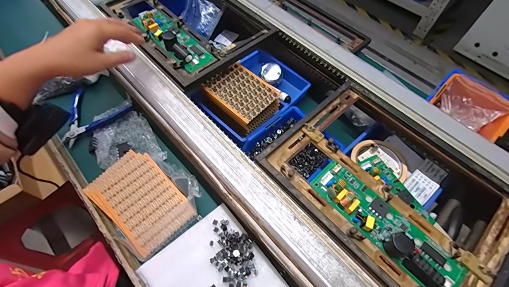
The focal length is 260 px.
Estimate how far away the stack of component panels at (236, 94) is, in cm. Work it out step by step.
Opposite edges: (215, 75), (267, 120)
True size: about 12.4 cm
Size in the image = sqrt((267 - 215)^2 + (120 - 75)^2) = 69 px
Distance = focal length * true size / size in the image = 260 * 12.4 / 69 = 46.7 cm
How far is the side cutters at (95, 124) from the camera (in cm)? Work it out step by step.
Opposite edges: (83, 88), (67, 146)
True size: about 10.8 cm
Size in the image = sqrt((83 - 67)^2 + (146 - 88)^2) = 60 px
Distance = focal length * true size / size in the image = 260 * 10.8 / 60 = 46.8 cm
